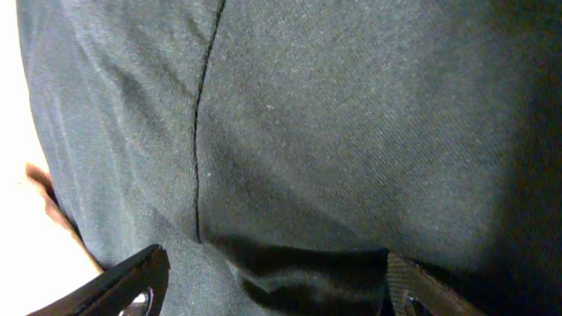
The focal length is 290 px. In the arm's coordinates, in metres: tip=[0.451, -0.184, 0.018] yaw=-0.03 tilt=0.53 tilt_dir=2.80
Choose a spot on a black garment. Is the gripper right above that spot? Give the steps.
Black garment: at (305, 134)
Spot straight below the gripper: (291, 245)
Gap right in the image ~ 0.005 m
Gap up in the image ~ 0.041 m
Image right, in the arm's axes = (cos(yaw), sin(yaw)) = (cos(-0.03), sin(-0.03)) = (1.000, -0.030)
Image up, in the arm's axes = (-sin(yaw), cos(yaw)) = (0.030, 1.000)
Move = gap right * image right + gap up * image up = 0.005 * (1.000, -0.030) + 0.041 * (0.030, 1.000) = (0.006, 0.041) m
Goal = tip + move = (0.451, -0.184) + (0.006, 0.041) = (0.457, -0.143) m
Length of the move = sqrt(0.006**2 + 0.041**2) = 0.041 m
Lined up (within 0.02 m)? 0.041 >= 0.02, so no
